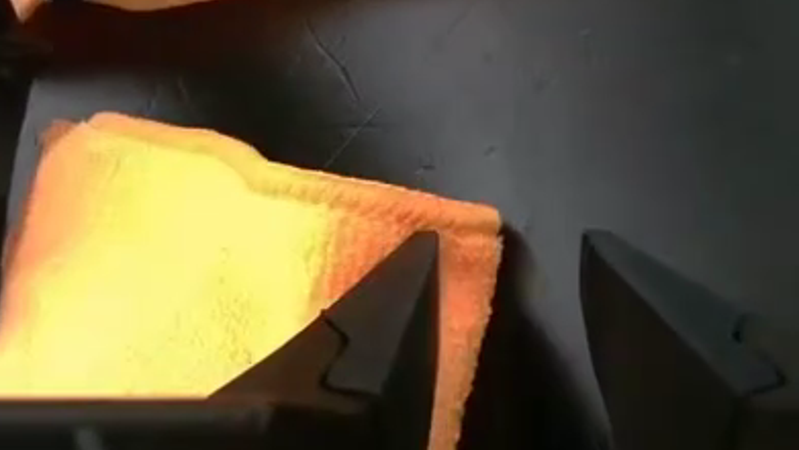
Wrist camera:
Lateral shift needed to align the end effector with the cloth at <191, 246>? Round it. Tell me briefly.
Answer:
For the cloth at <191, 246>: 0.07 m left.
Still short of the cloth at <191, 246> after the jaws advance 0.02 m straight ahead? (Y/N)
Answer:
Y
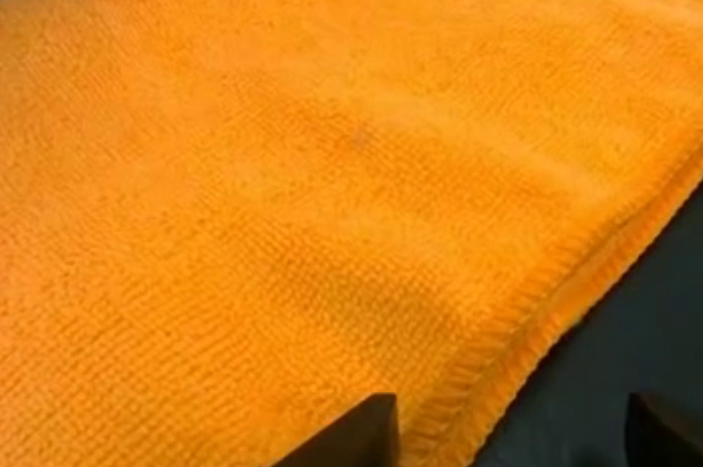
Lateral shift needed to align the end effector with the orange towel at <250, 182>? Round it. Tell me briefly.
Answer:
For the orange towel: 0.05 m left.
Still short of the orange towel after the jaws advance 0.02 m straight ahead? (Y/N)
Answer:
Y
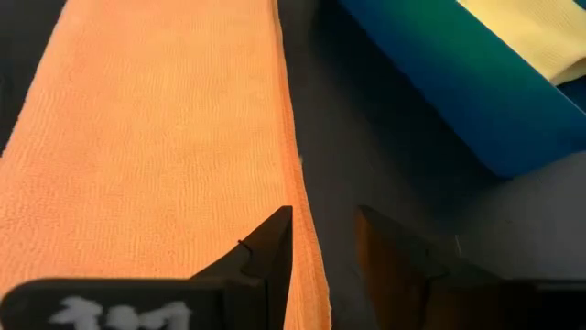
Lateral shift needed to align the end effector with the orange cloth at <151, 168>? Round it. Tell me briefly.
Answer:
For the orange cloth: 0.09 m left.
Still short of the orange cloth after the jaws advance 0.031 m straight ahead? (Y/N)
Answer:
Y
